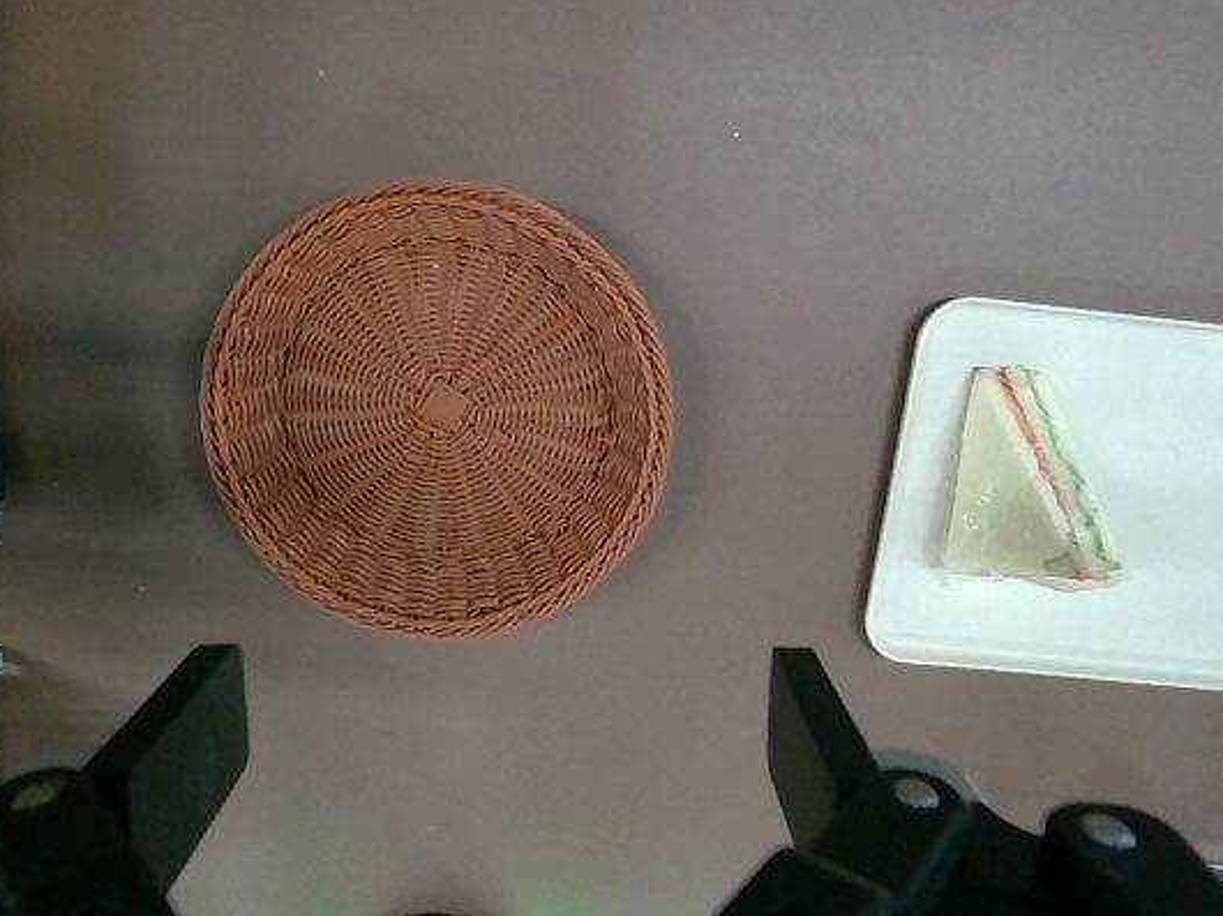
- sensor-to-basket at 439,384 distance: 59.1 centimeters
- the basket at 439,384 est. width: 29.1 centimeters
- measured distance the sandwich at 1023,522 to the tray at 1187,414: 14.2 centimeters
